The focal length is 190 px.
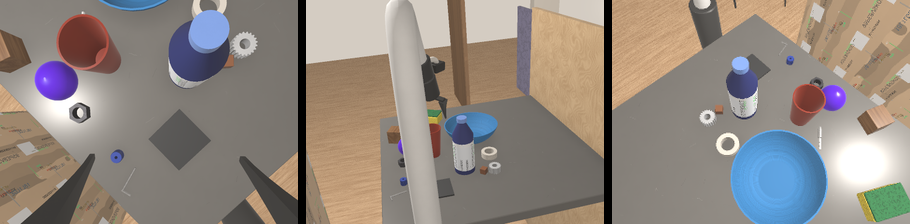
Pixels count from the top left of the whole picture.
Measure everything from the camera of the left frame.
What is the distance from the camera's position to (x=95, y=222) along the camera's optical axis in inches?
29.22

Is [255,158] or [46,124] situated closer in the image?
[255,158]

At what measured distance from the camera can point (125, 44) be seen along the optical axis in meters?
0.342

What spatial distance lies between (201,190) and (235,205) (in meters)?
0.063

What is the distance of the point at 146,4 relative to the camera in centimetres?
31.4

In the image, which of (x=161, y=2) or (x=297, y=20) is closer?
(x=161, y=2)

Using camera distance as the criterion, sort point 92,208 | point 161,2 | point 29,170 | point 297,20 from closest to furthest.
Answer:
point 161,2
point 297,20
point 29,170
point 92,208

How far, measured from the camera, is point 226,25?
0.484ft

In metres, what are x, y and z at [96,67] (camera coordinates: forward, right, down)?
(0.252, -0.070, -0.059)

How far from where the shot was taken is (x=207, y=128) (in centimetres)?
33.3

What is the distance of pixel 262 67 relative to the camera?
31.9 centimetres

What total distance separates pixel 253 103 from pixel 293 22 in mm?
145

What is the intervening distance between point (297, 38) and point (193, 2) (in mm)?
179

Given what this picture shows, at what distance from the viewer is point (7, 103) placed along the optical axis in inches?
48.70

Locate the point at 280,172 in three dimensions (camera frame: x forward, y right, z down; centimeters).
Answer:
(107.6, 74.5, 34.0)

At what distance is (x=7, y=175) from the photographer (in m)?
0.618

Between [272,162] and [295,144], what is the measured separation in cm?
4.8
